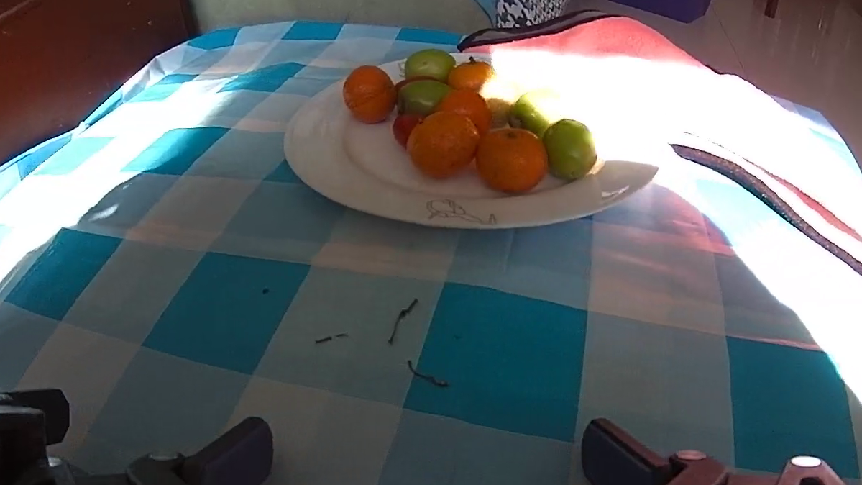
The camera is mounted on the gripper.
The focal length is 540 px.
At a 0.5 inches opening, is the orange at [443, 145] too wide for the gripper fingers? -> Yes
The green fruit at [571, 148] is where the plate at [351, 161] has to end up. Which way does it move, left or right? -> Right
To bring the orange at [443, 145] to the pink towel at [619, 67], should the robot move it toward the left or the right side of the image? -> Right
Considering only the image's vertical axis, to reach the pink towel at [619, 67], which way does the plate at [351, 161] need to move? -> Up
